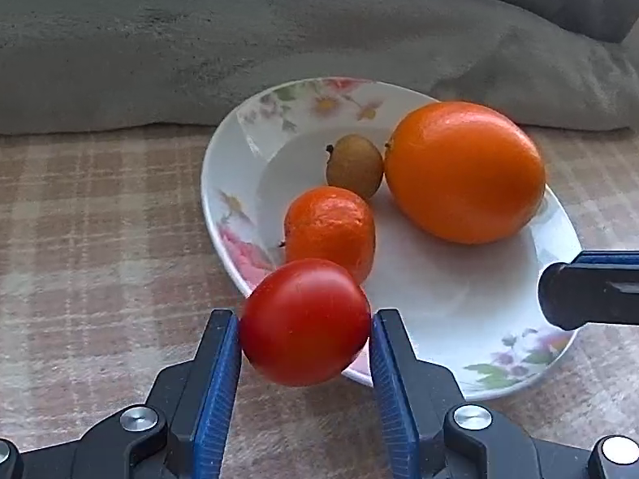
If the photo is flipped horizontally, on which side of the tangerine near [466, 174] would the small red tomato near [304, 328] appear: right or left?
right
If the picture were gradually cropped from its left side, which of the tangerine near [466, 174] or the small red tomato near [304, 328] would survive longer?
the tangerine
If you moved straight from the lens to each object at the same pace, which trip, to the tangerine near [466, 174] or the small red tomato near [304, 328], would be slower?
the tangerine
